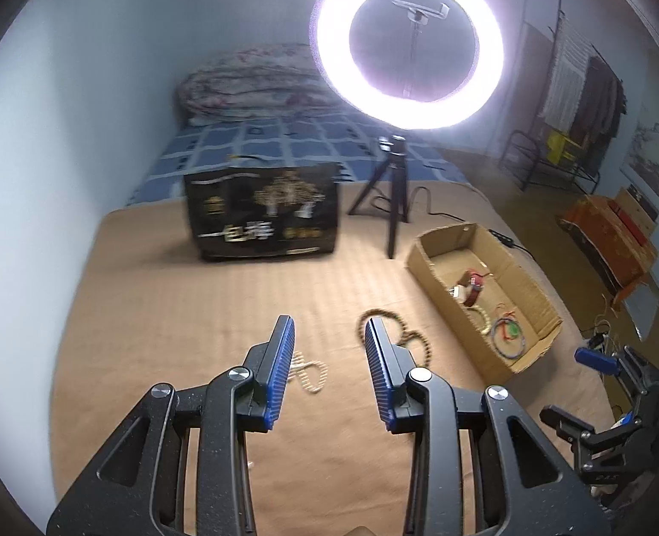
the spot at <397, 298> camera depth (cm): 39.3
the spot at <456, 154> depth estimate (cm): 172.3
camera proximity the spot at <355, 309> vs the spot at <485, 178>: spot at <355, 309>
